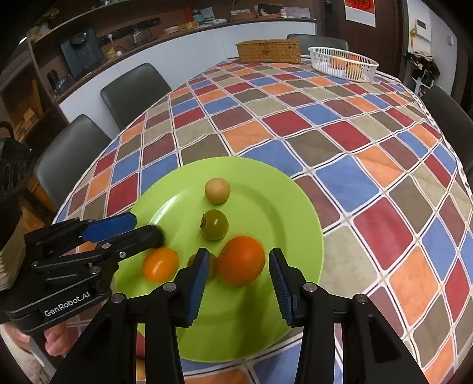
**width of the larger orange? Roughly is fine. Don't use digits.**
Three centimetres.

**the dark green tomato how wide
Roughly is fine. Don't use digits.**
Three centimetres.

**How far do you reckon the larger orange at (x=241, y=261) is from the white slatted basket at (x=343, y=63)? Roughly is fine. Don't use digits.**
Sixty-two centimetres.

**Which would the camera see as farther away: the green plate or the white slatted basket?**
The white slatted basket.

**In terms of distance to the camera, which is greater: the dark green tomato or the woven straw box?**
The woven straw box.

